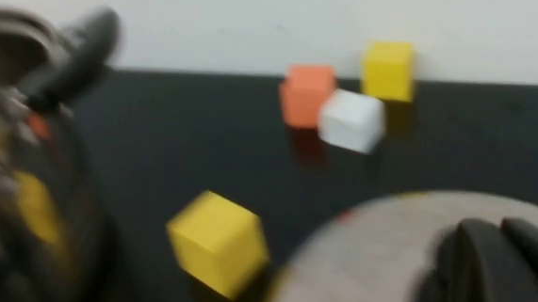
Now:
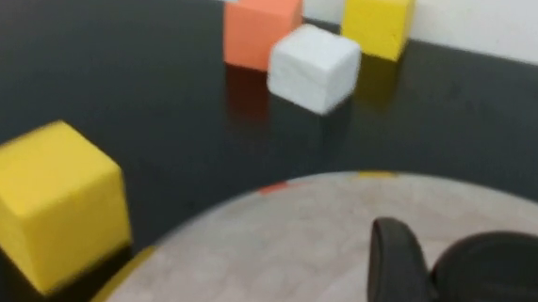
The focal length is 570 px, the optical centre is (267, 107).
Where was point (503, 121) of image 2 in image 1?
[489, 134]
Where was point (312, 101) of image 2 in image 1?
[354, 144]
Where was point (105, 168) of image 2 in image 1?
[248, 217]
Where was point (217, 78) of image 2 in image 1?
[284, 138]
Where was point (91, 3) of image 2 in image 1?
[178, 95]
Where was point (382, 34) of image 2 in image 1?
[393, 84]
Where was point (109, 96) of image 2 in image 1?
[217, 165]
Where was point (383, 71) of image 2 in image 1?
[400, 110]
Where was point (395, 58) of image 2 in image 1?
[406, 99]
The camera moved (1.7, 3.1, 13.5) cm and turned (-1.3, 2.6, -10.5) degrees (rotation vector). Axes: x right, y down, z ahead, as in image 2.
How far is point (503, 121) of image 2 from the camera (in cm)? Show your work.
Match in image 1: (489, 134)
Lens distortion: small
Corrected for the turn = (489, 134) rotated by (1.3, -2.6, 10.5) degrees = (452, 158)
Parallax in x = 452 - 503 = -51 px
Pixels from centre = 452 - 267 = 185 px
Depth = (focal length * move right - pixels from centre * move ahead) / parallax = (570 * 1.7 - 185 * 13.5) / (-51) = (969 - 2497.5) / (-51) = -1528.5 / (-51) = 30.0 cm
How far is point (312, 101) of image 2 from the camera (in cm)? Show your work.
Match in image 1: (354, 144)
Lens distortion: small
Corrected for the turn = (354, 144) rotated by (1.3, -2.6, 10.5) degrees = (321, 144)
Parallax in y = 144 - 101 = 43 px
Pixels from centre = 144 - 107 = 37 px
Depth = (focal length * move down - pixels from centre * move ahead) / parallax = (570 * 3.1 - 37 * 13.5) / 43 = (1767 - 499.5) / 43 = 1267.5 / 43 = 29.5 cm
